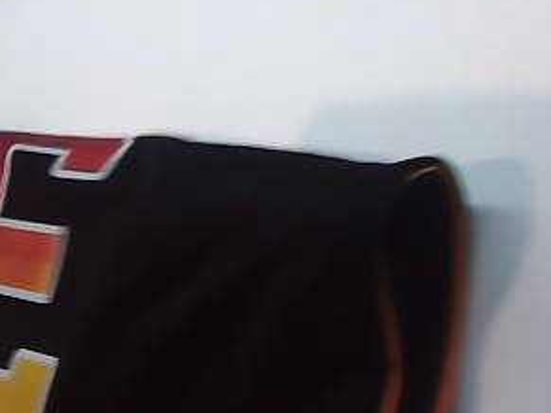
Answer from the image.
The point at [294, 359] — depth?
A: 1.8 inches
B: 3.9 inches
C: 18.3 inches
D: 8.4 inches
D
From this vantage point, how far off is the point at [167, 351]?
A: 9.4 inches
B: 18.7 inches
A
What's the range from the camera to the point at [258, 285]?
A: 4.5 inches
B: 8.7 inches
B
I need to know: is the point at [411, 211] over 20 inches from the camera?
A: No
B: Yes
A
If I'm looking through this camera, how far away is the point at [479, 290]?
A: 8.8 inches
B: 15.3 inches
A
